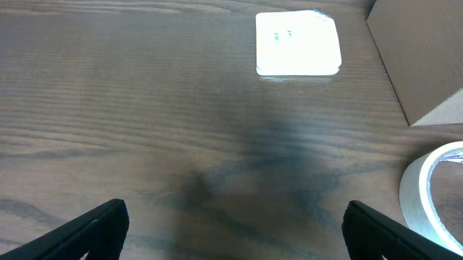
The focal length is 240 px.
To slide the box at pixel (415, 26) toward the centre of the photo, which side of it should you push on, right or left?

right

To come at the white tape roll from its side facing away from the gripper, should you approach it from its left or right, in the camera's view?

right

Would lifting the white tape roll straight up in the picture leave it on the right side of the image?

yes

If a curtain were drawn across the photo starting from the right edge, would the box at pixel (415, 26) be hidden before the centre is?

yes

